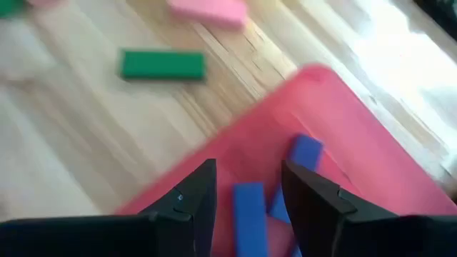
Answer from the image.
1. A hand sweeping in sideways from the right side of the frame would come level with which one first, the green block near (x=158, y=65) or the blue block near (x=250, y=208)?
the blue block
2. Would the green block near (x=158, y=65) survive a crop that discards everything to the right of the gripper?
yes
